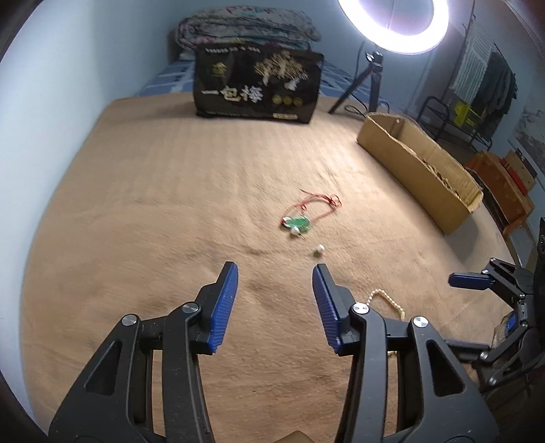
Depth of pixel <141, 299> from the viewer? I need it in metres.

0.153 meters

Which is nearer in depth, pixel <331, 293> or pixel <215, 68>?

Pixel <331, 293>

Kindly provide the distance between pixel <215, 68> and pixel <331, 293>. I need it in metres.

0.388 meters

